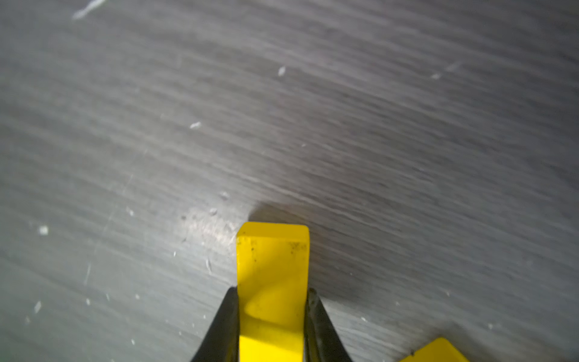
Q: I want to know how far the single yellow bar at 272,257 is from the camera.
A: 0.075 metres
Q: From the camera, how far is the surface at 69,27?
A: 0.086 metres
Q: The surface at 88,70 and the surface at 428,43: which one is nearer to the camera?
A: the surface at 428,43
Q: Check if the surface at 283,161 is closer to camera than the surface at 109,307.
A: yes
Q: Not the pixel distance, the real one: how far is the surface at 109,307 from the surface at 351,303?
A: 0.140 metres
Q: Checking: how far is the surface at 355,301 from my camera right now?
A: 0.095 metres
